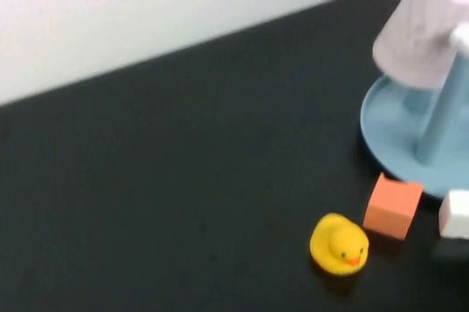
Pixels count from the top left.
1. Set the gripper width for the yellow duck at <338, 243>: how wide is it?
roughly 0.050 m
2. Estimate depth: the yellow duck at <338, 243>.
roughly 0.444 m
